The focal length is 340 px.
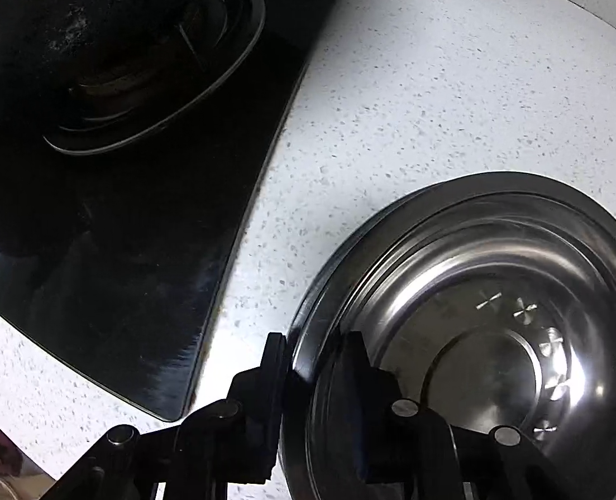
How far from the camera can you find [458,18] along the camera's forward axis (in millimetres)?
210

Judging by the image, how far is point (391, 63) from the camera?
19.8 centimetres

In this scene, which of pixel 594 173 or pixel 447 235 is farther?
pixel 594 173

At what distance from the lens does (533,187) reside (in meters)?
0.124

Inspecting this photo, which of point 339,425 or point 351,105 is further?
point 351,105

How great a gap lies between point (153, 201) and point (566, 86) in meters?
0.316

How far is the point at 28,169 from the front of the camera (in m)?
0.188

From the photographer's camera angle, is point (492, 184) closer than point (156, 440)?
No

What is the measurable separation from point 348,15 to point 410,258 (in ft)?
0.635

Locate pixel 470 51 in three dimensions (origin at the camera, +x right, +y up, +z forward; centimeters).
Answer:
(12.0, 14.8, 20.2)

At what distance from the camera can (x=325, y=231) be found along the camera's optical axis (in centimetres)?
17.6

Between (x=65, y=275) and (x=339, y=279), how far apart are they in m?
0.166

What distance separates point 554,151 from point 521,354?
0.464ft

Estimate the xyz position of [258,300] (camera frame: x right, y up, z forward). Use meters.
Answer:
(-0.025, -0.026, 0.172)

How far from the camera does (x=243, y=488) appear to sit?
0.496ft

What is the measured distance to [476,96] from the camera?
0.191 metres

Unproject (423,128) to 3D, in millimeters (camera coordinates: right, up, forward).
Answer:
(68, 72, 185)

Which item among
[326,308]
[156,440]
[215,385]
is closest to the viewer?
[156,440]

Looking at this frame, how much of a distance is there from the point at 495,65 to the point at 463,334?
0.641 feet

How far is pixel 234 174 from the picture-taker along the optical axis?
0.589 feet

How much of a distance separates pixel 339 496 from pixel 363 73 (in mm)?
228

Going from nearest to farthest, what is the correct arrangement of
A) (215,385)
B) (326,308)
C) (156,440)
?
(156,440) < (326,308) < (215,385)

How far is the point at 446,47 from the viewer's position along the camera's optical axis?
8.00 inches
